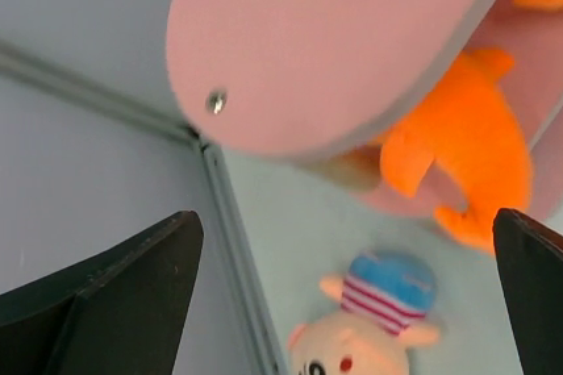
Suppose you drive the end effector forward by 0.03 m. Would you still come up short of the peach-faced striped doll at (361, 353)? (Y/N)
Y
Sideways move to line up with the peach-faced striped doll at (361, 353), please.
Right 0.016 m
